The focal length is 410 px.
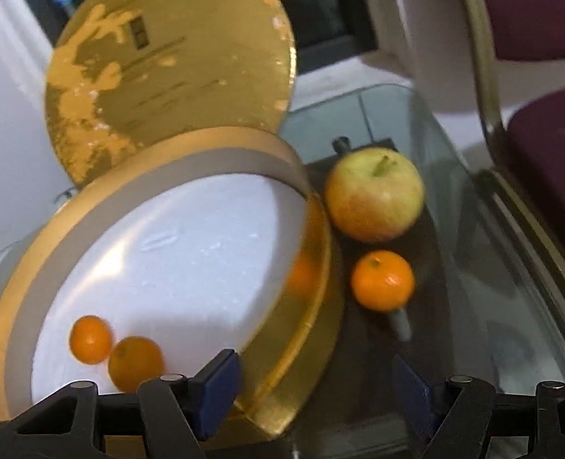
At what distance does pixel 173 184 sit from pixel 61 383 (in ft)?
0.859

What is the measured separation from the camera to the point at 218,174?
474mm

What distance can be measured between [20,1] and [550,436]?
0.751 m

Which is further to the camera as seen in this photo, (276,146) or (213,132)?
(213,132)

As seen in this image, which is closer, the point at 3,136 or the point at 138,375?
the point at 138,375

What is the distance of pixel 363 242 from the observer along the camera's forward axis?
33.3 centimetres

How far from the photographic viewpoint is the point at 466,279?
0.313 metres

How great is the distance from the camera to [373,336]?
0.971 feet

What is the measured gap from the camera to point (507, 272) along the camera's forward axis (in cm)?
30.4

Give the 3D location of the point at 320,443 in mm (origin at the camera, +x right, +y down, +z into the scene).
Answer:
(24, 144, 253)

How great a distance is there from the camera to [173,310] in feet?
1.167

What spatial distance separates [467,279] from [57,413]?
310 mm

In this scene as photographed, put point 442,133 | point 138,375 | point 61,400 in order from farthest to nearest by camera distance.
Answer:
point 442,133
point 138,375
point 61,400

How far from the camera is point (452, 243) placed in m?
0.345

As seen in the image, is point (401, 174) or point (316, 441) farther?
point (401, 174)

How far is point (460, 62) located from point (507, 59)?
0.301 ft

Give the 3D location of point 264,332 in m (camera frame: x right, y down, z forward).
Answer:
(-0.010, 0.057, 0.224)

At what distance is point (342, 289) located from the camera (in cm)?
31.1

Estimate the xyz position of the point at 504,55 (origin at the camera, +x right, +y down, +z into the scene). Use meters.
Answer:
(0.252, -0.211, 0.405)

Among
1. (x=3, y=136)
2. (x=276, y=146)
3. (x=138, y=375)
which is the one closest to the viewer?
(x=138, y=375)

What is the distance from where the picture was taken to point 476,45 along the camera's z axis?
0.401 metres

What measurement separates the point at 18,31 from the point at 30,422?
64.4cm

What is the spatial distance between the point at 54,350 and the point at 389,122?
48.0 centimetres
